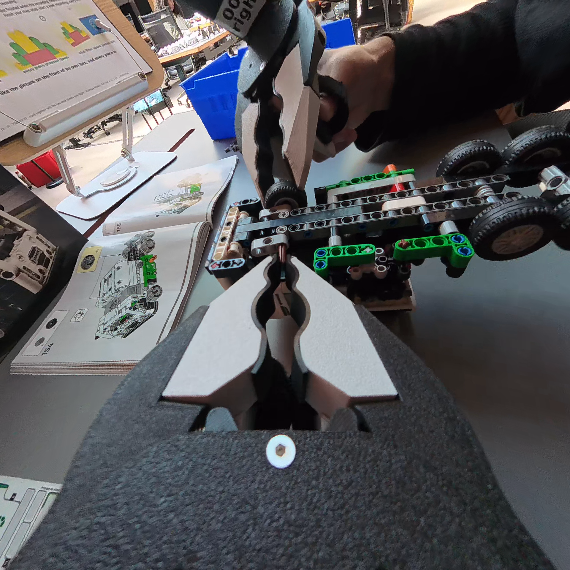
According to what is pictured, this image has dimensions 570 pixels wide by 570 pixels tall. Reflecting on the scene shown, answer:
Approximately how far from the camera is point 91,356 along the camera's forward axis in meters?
0.228

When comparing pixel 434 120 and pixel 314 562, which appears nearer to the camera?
pixel 314 562

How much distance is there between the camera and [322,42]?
6.43 inches

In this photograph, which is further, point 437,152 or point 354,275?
point 437,152

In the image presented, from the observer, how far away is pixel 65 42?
34.8 cm

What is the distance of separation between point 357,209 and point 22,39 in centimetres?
51.6

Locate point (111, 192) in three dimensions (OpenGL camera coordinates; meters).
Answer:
(-0.336, 0.180, -0.463)

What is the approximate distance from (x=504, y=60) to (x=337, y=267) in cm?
36.6

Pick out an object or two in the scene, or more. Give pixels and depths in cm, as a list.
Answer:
- brown axle (282, 258): 13.2 cm
- truck chassis (385, 215): 13.2 cm

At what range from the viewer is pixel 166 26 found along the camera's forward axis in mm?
3077

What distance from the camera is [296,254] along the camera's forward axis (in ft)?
0.492

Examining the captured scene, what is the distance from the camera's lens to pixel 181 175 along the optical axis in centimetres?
44.5

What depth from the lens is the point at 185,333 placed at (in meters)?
0.083

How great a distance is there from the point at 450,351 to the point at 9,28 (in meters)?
0.626

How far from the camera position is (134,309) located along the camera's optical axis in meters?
0.253

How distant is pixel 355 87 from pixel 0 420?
45.4 cm

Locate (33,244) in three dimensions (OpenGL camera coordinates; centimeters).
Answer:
(-30.0, 4.8, -28.5)

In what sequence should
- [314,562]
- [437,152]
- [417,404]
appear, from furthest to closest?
[437,152] → [417,404] → [314,562]
